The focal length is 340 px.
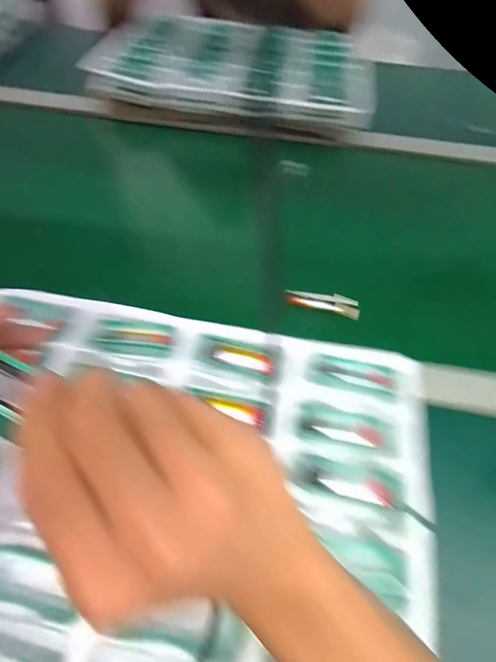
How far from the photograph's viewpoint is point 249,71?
57.8 centimetres

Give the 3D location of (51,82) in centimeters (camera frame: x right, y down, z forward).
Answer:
(-44.0, -55.6, 76.6)

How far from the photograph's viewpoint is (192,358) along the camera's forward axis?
341 millimetres

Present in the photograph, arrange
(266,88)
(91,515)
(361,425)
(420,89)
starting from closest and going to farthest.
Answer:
(91,515) → (361,425) → (266,88) → (420,89)

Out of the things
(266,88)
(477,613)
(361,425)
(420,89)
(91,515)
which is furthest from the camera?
(420,89)

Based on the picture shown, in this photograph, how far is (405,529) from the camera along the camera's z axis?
0.260m

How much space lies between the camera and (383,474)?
0.284 metres

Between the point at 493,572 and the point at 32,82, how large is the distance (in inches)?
44.65

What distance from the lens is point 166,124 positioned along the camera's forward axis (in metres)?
0.619

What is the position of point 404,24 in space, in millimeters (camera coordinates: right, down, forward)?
(655, -1278, 1428)

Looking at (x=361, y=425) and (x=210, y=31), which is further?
(x=210, y=31)

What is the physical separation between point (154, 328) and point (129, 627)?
23.6 cm

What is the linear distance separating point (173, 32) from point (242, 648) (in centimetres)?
90.7

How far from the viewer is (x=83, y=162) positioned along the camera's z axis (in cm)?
67.7

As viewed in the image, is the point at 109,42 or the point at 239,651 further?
the point at 109,42

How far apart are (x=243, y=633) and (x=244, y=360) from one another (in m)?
0.209

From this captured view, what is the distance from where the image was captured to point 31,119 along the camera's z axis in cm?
59.4

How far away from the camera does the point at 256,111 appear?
59.1 centimetres

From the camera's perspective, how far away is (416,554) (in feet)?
0.827

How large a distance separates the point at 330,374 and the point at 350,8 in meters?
0.822

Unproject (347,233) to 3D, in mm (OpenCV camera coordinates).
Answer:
(190, -187, 653)

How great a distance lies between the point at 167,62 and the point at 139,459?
26.54 inches

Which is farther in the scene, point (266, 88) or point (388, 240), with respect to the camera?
point (388, 240)
